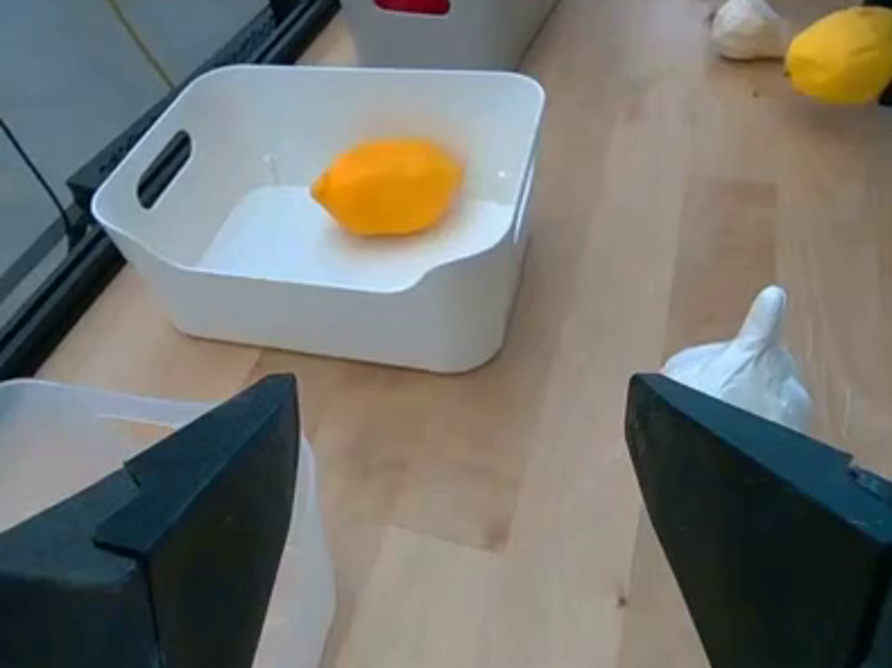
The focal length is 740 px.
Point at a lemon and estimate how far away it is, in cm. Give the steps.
Pixel: (850, 50)
Edge pixels: (848, 10), (848, 103)
Span in pixels = 103 - 10 = 93 px
Real span ≈ 5.2 cm
Depth = focal length * real span / span in pixels = 740 * 5.2 / 93 = 41.4 cm
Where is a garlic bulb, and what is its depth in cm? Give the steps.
Pixel: (748, 26)
Edge pixels: (712, 26), (788, 26)
Span in pixels = 788 - 712 = 76 px
Real span ≈ 4.6 cm
Depth = focal length * real span / span in pixels = 740 * 4.6 / 76 = 44.8 cm
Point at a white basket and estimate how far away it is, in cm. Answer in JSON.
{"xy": [241, 232], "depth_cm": 43.2}
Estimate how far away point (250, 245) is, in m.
0.42
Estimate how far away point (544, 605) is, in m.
0.26
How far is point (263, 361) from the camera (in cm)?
36.5
